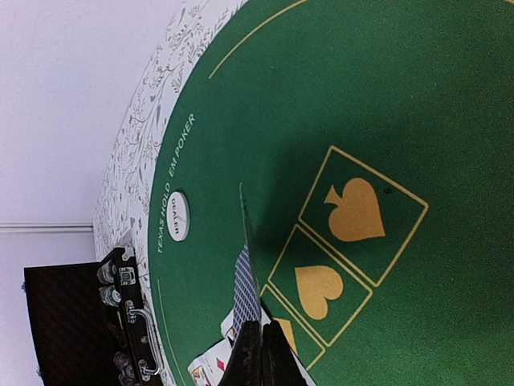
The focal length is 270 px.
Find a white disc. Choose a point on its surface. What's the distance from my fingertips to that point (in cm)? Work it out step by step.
Where the fingertips would meet: at (262, 331), depth ~ 9.3 cm
White disc: at (177, 211), depth ~ 25.0 cm
Forward = object depth - fingertip depth = 25.0 - 9.3 = 15.7 cm
Right of the fingertips ~ -7.7 cm
Down from the fingertips ~ -3.4 cm
Straight-line distance = sqrt(forward**2 + right**2 + down**2) = sqrt(15.7**2 + (-7.7)**2 + (-3.4)**2) = 17.8 cm
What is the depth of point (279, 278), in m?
0.152
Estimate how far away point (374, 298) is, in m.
0.107
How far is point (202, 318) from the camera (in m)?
0.222
